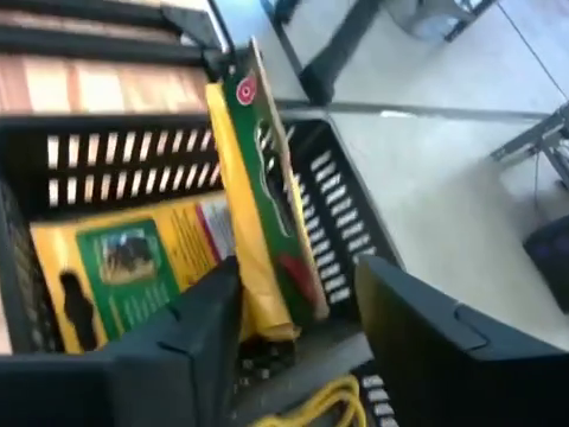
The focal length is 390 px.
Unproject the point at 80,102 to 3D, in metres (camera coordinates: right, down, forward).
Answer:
(-0.188, -0.102, 0.348)

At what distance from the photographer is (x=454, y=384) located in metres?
0.062

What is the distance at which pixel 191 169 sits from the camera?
0.181m

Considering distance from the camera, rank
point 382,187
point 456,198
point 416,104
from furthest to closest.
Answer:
1. point 416,104
2. point 456,198
3. point 382,187

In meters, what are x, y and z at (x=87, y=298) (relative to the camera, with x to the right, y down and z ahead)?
(-0.074, 0.032, 0.143)

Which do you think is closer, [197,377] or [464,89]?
[197,377]

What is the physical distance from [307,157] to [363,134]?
1980mm

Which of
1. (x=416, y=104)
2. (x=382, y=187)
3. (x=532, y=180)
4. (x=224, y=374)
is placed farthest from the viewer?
(x=532, y=180)

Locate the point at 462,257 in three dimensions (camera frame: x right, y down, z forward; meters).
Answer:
(0.927, 0.231, 2.037)

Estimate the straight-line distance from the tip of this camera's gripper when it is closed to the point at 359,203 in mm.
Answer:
97

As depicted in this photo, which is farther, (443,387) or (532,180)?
(532,180)

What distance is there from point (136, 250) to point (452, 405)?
13.3cm

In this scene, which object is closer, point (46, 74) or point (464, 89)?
point (46, 74)

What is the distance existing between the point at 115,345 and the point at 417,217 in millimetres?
2071

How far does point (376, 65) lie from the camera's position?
98.74 inches

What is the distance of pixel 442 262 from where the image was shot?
1940mm

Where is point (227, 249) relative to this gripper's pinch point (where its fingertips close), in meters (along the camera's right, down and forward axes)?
(-0.034, -0.002, 0.072)

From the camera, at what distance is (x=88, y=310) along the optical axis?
5.56 inches

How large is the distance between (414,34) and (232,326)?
3.406m

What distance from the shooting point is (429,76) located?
2803 millimetres

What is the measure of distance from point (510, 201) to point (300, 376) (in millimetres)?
2833

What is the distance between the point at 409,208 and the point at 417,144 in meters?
0.530

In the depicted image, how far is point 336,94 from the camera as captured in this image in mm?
2141

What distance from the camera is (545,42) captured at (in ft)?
13.125

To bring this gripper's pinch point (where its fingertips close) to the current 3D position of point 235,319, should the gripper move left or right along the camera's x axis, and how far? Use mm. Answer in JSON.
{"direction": "left", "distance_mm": 19}

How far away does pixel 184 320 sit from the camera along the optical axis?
68 mm

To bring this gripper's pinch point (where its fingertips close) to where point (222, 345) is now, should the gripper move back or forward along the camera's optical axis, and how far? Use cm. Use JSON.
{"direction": "back", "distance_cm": 3.1}
